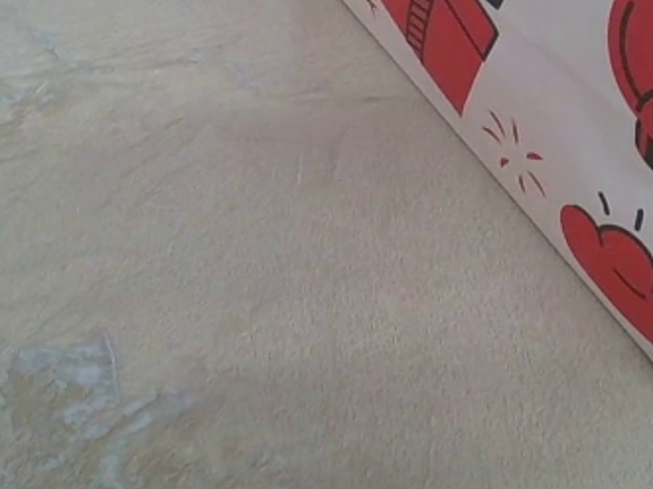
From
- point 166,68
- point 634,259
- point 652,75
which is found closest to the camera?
point 652,75

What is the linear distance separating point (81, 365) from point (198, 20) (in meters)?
0.123

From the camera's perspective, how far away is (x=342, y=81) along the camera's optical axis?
8.92 inches

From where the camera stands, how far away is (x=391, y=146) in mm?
211

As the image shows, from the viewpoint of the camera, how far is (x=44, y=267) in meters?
0.190

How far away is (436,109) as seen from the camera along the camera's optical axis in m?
0.219

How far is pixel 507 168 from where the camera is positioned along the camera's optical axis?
0.193 meters

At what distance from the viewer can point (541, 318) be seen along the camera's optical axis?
179mm

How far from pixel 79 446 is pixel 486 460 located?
85 millimetres

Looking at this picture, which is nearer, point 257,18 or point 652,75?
point 652,75

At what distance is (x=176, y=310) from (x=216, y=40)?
0.097 metres

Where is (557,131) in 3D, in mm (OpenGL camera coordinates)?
(50, 25, -165)

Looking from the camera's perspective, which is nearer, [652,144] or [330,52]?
[652,144]

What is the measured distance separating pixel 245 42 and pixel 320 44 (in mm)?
23

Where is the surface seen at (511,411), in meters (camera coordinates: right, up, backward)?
(0.040, -0.035, -0.166)

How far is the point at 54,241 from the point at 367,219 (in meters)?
0.080

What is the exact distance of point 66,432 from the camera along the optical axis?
165mm

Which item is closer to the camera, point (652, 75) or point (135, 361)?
point (652, 75)

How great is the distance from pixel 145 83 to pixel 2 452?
113 millimetres

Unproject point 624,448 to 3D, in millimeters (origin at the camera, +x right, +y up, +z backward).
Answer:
(62, -42, -161)

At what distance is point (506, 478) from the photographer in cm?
15.8

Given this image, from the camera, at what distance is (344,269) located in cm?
18.8

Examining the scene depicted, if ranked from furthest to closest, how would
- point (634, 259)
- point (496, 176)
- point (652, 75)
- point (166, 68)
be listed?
point (166, 68) → point (496, 176) → point (634, 259) → point (652, 75)
